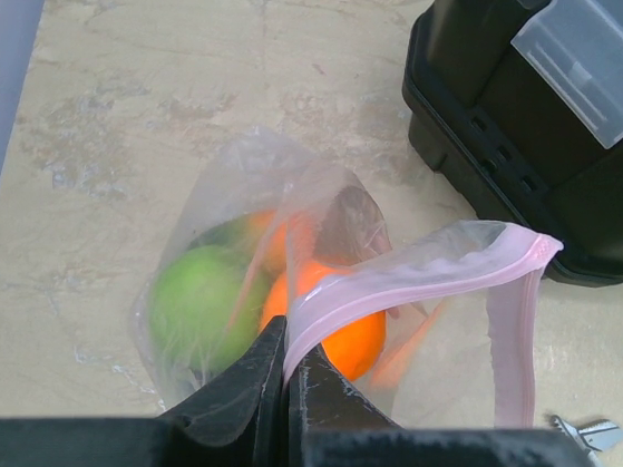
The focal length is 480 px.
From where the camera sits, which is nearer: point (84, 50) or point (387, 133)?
point (387, 133)

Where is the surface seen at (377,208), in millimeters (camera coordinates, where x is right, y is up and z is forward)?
(57, 21, 415)

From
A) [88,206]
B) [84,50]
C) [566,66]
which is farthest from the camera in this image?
[84,50]

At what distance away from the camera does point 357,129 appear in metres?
0.440

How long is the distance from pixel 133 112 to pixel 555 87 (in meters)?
0.363

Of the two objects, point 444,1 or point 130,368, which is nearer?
point 444,1

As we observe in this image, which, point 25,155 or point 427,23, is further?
point 25,155

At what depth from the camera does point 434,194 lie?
0.422 metres

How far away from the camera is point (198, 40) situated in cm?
46.8

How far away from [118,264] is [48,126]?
0.502 ft

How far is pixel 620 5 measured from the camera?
0.225 meters

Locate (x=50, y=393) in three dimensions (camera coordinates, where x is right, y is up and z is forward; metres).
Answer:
(-0.216, -0.133, 0.394)

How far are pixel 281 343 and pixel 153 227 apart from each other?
0.336m

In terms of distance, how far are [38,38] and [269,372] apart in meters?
0.508

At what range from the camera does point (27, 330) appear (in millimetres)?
407

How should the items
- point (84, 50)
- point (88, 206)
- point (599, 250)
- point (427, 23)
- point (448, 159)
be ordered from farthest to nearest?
1. point (84, 50)
2. point (88, 206)
3. point (448, 159)
4. point (427, 23)
5. point (599, 250)

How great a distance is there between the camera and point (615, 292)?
1.296 feet

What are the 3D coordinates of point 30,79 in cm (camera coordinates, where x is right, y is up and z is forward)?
(-27.0, 14.7, 46.5)

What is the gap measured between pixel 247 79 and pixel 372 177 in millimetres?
151

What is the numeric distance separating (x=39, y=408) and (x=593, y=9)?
0.466 metres

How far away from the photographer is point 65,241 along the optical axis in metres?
0.425

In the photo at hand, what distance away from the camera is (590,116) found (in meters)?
0.223

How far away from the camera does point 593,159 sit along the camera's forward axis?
234 millimetres
